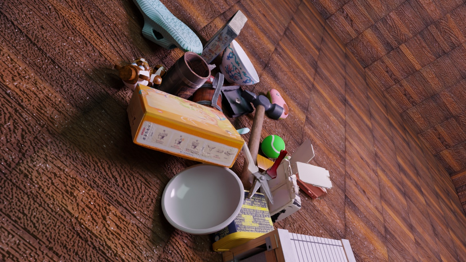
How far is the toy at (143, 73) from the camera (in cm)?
68.3
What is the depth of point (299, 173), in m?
0.74
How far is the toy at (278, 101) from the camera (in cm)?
110.0
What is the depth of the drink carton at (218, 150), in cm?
75.8
